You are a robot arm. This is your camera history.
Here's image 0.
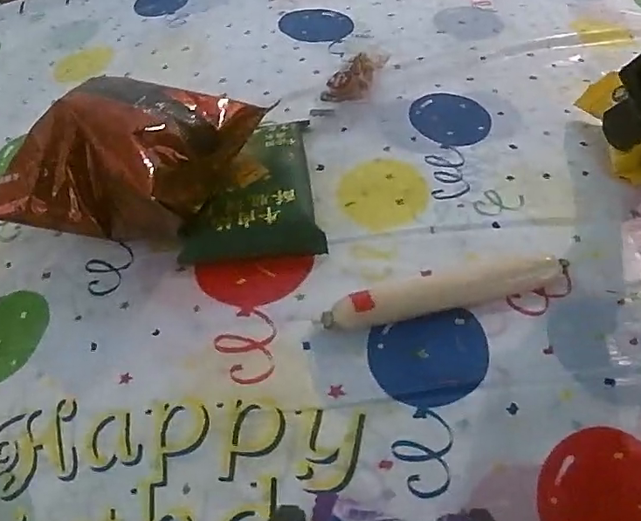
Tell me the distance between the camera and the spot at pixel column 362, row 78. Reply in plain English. I'd say 30.8 centimetres.
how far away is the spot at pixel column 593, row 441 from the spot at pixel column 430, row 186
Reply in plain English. About 12.2 centimetres.
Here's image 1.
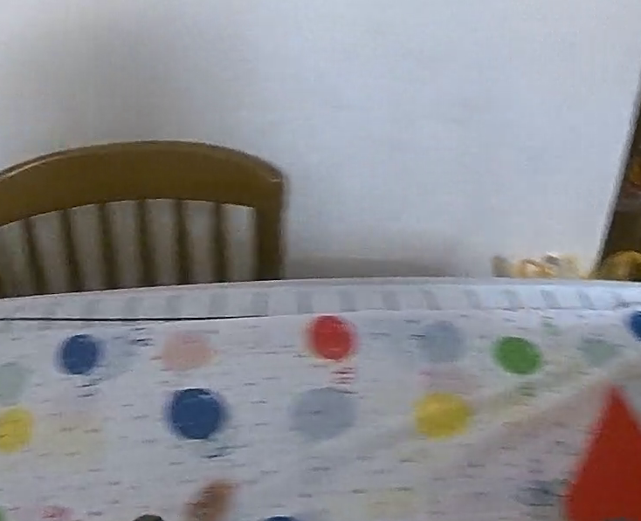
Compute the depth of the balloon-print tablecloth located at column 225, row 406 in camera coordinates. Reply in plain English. It's about 45.1 centimetres away.
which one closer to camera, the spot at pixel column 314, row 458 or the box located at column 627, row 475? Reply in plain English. The box located at column 627, row 475 is nearer the lens.
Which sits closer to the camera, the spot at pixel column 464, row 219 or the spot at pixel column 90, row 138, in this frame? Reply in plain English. It looks like the spot at pixel column 90, row 138 is nearer.
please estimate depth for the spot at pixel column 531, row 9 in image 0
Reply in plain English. The camera is 38.8 centimetres from the spot at pixel column 531, row 9 in image 0.
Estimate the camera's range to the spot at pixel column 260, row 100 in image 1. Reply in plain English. About 111.4 centimetres.
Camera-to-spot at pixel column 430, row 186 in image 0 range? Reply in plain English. Close to 25.4 centimetres.
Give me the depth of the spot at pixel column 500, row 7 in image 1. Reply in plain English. I'd say 106.2 centimetres.
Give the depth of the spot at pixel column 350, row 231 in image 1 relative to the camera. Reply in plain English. Roughly 126.6 centimetres from the viewpoint.
